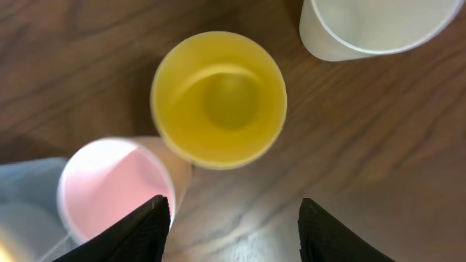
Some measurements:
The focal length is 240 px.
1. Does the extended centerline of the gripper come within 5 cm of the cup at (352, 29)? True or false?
false
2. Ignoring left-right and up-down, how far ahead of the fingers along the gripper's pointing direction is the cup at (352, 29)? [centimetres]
about 14.6 cm
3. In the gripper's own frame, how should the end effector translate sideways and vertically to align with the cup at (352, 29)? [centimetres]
right 10.2 cm and up 6.6 cm
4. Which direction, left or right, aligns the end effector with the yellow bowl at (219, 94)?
left
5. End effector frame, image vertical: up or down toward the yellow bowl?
up
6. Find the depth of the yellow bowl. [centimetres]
about 21.4 cm
